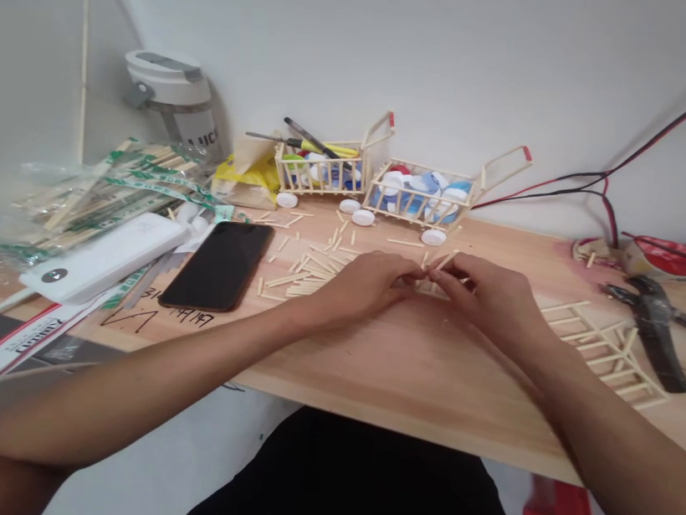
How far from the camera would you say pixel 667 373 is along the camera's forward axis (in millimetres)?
270

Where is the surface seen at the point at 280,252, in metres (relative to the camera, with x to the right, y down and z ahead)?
(-0.080, -0.008, 0.345)

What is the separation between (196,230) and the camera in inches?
13.37

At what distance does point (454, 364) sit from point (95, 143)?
52.2 cm

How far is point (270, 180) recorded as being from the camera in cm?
40.8

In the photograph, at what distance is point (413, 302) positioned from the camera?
12.34 inches

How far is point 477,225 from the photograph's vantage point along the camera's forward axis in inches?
16.83

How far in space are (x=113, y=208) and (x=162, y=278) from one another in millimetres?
125

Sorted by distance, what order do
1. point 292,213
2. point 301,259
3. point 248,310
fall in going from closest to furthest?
point 248,310 < point 301,259 < point 292,213

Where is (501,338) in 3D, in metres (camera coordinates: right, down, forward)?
(0.132, 0.090, 0.220)

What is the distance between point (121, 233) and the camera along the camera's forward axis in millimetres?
298

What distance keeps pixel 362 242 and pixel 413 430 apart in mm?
267

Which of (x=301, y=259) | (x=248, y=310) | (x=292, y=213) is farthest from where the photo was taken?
(x=292, y=213)

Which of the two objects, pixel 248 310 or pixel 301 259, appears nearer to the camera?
pixel 248 310

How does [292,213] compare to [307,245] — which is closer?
[307,245]

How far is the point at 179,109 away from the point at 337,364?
1.616 feet

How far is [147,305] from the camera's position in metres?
0.278

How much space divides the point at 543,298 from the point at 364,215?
0.269 meters

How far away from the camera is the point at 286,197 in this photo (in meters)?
0.392

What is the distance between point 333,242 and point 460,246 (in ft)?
0.619

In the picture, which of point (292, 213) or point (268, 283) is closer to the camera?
point (268, 283)

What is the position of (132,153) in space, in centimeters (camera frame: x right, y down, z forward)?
(-26.0, -17.0, 33.1)

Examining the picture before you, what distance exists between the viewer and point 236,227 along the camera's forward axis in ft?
1.192
